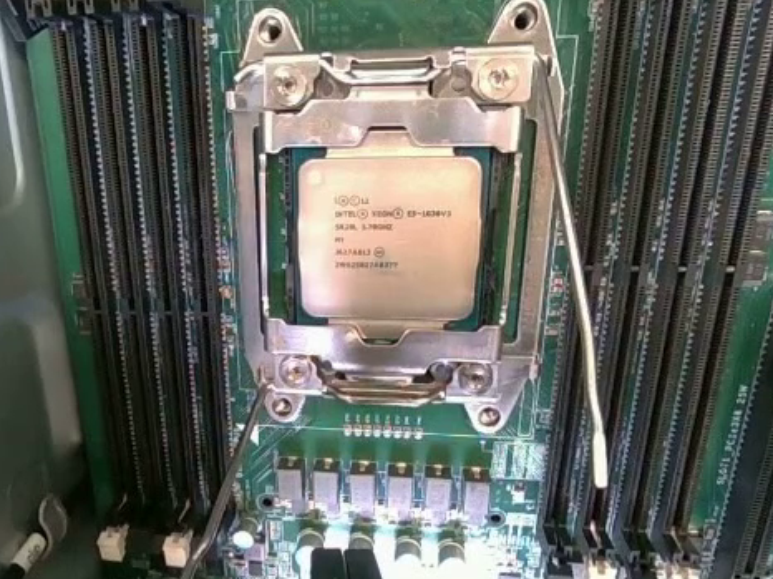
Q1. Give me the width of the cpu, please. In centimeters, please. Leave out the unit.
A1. 4.4

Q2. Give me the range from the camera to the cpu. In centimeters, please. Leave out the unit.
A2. 15.4

